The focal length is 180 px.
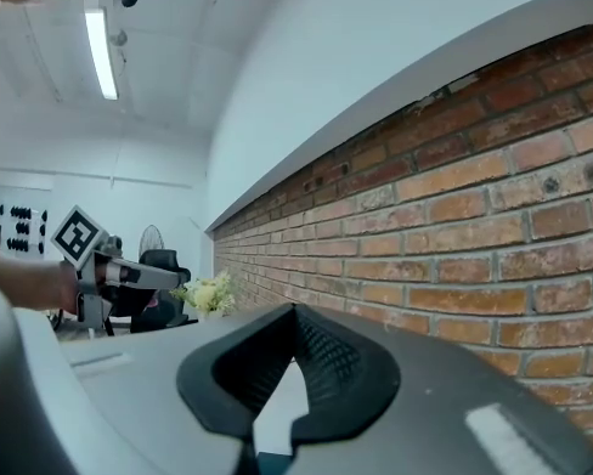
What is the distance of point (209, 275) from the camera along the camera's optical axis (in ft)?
8.468

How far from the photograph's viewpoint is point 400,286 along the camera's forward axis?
1.241 ft

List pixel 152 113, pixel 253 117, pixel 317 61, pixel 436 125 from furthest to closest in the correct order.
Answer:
pixel 152 113, pixel 253 117, pixel 317 61, pixel 436 125

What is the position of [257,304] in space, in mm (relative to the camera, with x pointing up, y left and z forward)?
(-409, 238, 1081)

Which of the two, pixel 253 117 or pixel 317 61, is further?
pixel 253 117

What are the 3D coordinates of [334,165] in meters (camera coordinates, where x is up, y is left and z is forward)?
(0.229, -0.124, 0.551)

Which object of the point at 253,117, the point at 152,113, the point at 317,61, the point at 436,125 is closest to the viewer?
the point at 436,125

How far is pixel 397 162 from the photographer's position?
37.4 cm

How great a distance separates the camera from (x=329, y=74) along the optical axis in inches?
13.98

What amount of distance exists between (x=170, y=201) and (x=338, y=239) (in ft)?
8.999

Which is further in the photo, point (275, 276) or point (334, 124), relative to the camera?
point (275, 276)

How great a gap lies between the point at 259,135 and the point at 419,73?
0.682 m

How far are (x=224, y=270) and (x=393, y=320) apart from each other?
1.848 meters

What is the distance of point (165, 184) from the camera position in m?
2.319

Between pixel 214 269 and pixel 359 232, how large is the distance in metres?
2.482

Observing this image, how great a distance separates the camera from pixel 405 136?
350 millimetres

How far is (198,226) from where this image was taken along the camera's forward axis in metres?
2.579

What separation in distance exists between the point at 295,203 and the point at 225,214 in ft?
2.768

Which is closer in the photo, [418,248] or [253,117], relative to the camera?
[418,248]

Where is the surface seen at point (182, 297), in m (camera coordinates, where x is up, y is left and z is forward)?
(-0.168, 0.307, 0.447)

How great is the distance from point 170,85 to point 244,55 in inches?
46.29

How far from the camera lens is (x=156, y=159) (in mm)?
2224

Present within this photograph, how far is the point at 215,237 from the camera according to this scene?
2.451 m
